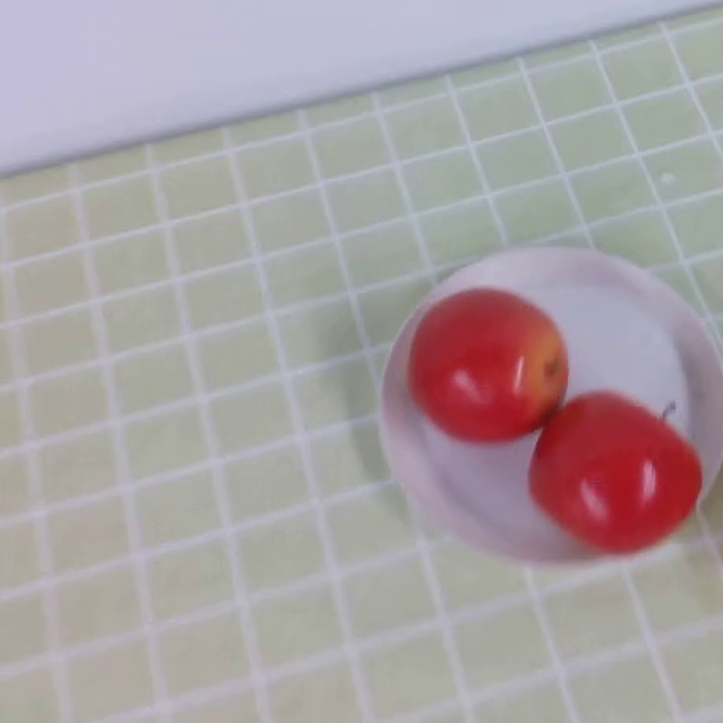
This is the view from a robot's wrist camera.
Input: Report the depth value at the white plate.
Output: 542 mm
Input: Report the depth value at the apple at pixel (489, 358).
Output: 465 mm
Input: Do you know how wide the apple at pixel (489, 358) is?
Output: 81 mm
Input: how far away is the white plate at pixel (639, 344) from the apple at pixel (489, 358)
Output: 115 mm
